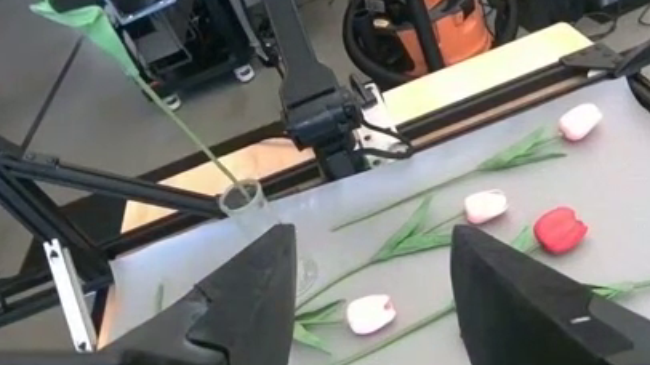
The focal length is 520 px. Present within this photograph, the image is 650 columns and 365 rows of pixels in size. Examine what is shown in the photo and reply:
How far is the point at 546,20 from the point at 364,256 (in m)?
1.91

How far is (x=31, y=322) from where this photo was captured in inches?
28.09

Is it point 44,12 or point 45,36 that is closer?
point 44,12

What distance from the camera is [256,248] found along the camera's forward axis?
9.0 centimetres

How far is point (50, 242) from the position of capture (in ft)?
2.11

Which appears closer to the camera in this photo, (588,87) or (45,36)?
(588,87)

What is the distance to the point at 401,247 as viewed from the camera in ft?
1.88

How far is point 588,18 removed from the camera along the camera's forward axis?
2.12 metres

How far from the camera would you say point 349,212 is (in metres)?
0.64

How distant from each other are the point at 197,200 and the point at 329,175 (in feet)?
0.55

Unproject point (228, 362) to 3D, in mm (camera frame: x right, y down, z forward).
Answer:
(-11, 20, 59)

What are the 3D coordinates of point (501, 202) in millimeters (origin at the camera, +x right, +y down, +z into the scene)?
(188, 21, 551)

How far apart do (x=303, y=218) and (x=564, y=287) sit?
1.932ft

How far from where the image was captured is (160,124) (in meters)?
2.66

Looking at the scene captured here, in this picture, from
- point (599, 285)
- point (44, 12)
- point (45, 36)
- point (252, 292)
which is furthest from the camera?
point (45, 36)

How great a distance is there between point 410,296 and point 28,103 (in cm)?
357.6

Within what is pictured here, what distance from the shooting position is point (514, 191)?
0.58 metres
